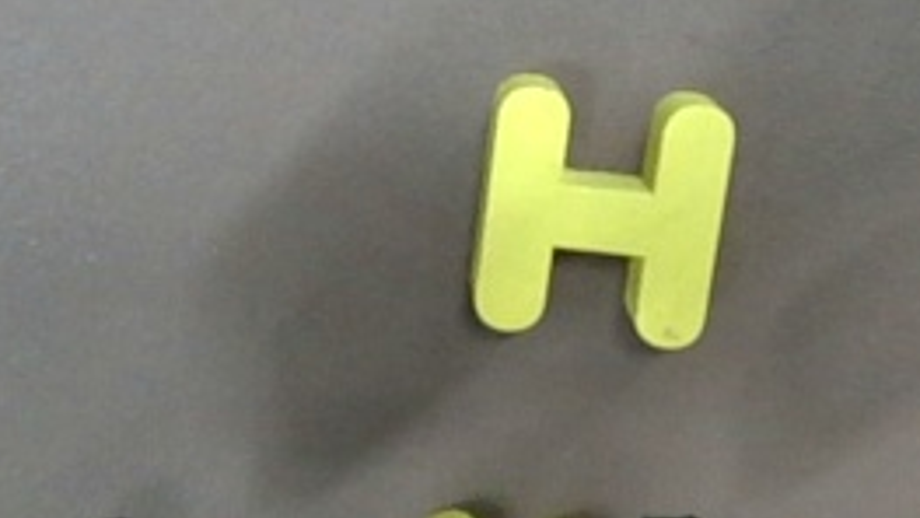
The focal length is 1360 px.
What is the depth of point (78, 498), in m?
0.185
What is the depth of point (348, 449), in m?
0.183
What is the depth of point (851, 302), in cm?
17.9
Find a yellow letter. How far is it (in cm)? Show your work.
Location: (659, 215)
Opposite edges: (484, 198), (720, 225)
Size in the image = sqrt((720 - 484)^2 + (225 - 198)^2) = 238 px
Physical size: about 3.0 cm
Distance from the camera = focal length * physical size / size in the image = 1360 * 3.0 / 238 = 17.1 cm
